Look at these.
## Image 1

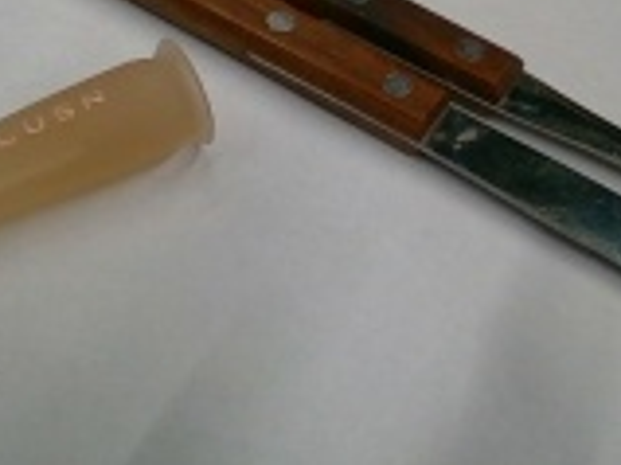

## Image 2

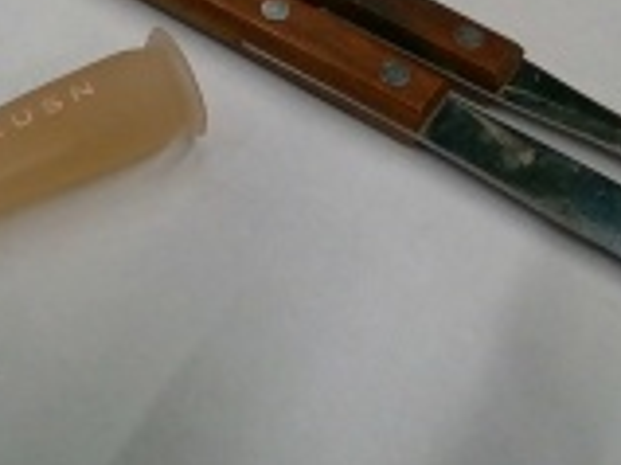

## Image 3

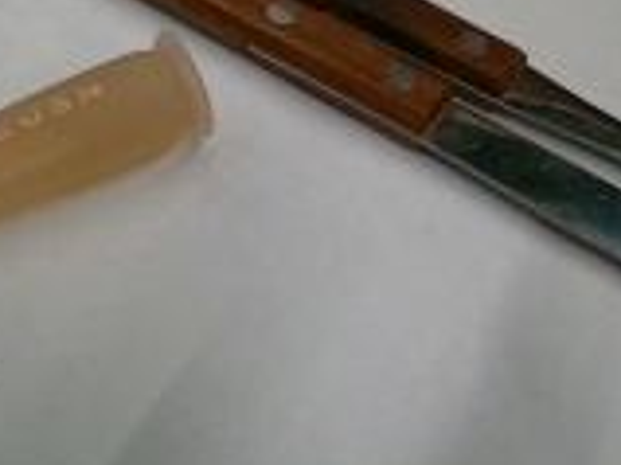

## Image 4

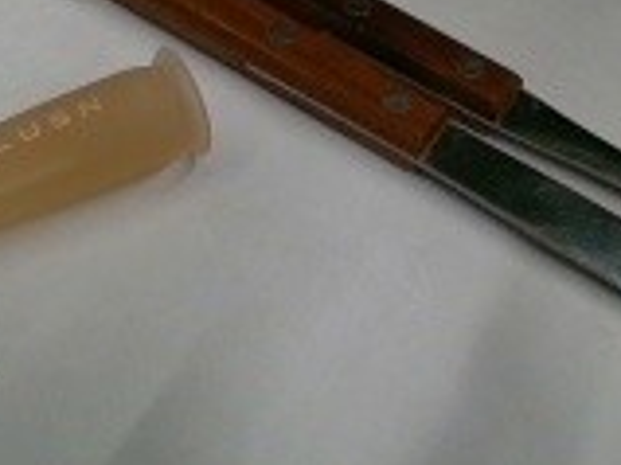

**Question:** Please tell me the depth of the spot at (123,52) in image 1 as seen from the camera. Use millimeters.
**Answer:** 173mm

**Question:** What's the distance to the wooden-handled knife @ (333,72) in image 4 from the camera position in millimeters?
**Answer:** 164mm

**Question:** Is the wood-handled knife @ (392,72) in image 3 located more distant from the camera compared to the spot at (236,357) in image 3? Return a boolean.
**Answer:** True

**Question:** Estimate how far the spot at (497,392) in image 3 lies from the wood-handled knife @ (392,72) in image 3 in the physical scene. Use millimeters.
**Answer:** 62mm

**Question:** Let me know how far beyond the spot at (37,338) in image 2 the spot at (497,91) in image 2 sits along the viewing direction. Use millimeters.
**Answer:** 28mm

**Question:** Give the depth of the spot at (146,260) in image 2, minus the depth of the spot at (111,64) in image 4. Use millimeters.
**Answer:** -25mm

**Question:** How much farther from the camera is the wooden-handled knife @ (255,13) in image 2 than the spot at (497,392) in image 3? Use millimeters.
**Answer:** 24mm

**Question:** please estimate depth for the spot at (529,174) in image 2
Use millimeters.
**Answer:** 155mm

